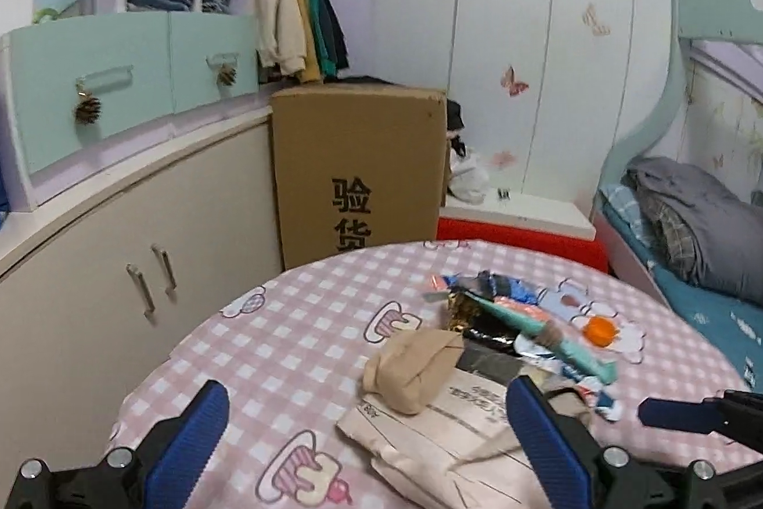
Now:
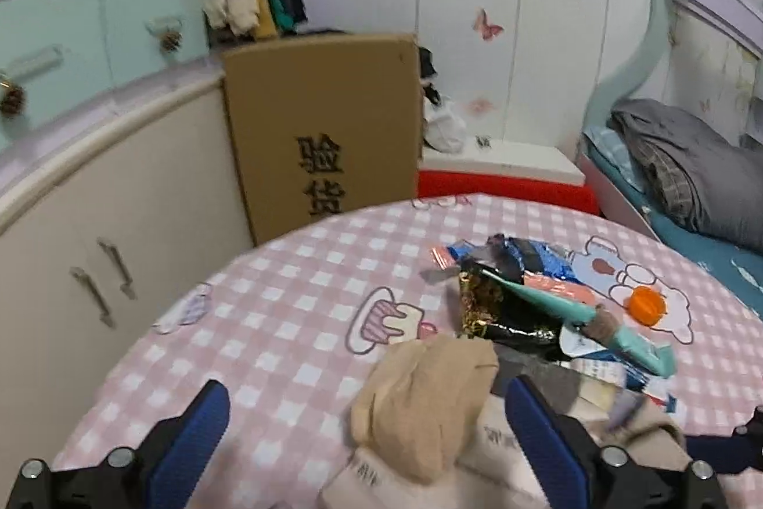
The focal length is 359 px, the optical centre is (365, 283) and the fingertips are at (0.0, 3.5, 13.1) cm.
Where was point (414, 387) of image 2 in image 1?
[406, 354]
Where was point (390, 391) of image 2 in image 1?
[390, 356]
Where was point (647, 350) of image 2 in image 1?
[590, 360]
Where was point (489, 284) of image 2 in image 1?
[469, 302]
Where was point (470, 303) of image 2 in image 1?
[454, 314]
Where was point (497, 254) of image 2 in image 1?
[482, 285]
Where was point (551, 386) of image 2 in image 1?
[500, 365]
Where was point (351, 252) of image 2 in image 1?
[373, 275]
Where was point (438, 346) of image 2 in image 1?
[424, 332]
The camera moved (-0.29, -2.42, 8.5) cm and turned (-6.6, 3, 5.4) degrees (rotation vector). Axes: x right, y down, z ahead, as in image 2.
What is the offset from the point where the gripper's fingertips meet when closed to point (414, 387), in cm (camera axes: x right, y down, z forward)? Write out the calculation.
Same point in image 1: (406, 354)
Lens distortion: small
Corrected for the turn = (406, 354) rotated by (6.6, -3, -5.4) degrees = (391, 308)
Shift in y = 308 − 387 = -79 px
Pixels from centre = 308 − 283 = 25 px
Depth = (focal length × move down − pixels from centre × move ahead) / shift = (359 × (-2.42) − 25 × 8.5) / (-79) = (-868.78 − 212.5) / (-79) = -1081.28 / (-79) = 13.7 cm
Right of the camera = (x − centre x) × depth / focal length = (414 − 365) × 13.7 / 359 = 1.9 cm
Down from the camera = (y − centre y) × depth / focal length = (387 − 283) × 13.7 / 359 = 4.0 cm
Offset = (right, down, depth) − fingertips = (1.9, 4.0, 13.7) − (0.0, 3.5, 13.1) = (1.9, 0.5, 0.6) cm
Is that point where the fingertips would close? yes
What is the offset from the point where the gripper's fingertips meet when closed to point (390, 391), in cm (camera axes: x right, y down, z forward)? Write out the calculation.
Same point in image 1: (390, 356)
Lens distortion: small
Corrected for the turn = (390, 356) rotated by (6.6, -3, -5.4) degrees = (376, 312)
Shift in y = 312 − 391 = -79 px
Pixels from centre = 312 − 283 = 29 px
Depth = (focal length × move down − pixels from centre × move ahead) / shift = (359 × (-2.42) − 29 × 8.5) / (-79) = (-868.78 − 246.5) / (-79) = -1115.28 / (-79) = 14.1 cm
Right of the camera = (x − centre x) × depth / focal length = (390 − 365) × 14.1 / 359 = 1.0 cm
Down from the camera = (y − centre y) × depth / focal length = (391 − 283) × 14.1 / 359 = 4.2 cm
Offset = (right, down, depth) − fingertips = (1.0, 4.2, 14.1) − (0.0, 3.5, 13.1) = (1.0, 0.7, 1.0) cm
Is that point where the fingertips would close? maybe
